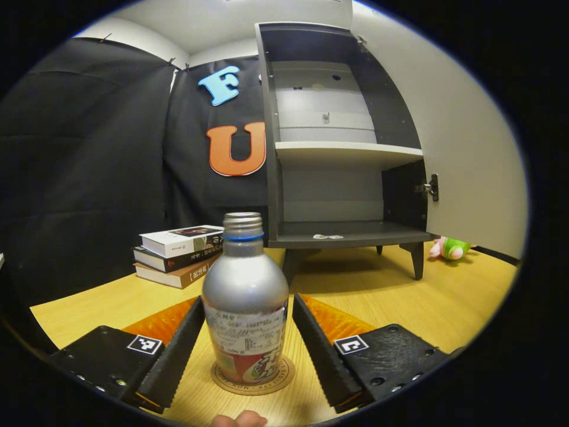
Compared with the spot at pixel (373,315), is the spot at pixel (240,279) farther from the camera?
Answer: No
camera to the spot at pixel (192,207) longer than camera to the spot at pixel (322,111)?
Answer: Yes
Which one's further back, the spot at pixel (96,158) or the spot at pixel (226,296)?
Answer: The spot at pixel (96,158)
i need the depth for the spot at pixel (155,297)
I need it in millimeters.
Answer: 298 millimeters
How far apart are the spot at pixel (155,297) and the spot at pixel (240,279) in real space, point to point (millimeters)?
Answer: 346 millimeters
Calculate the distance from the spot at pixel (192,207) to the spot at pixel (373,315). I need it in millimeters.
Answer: 828 millimeters
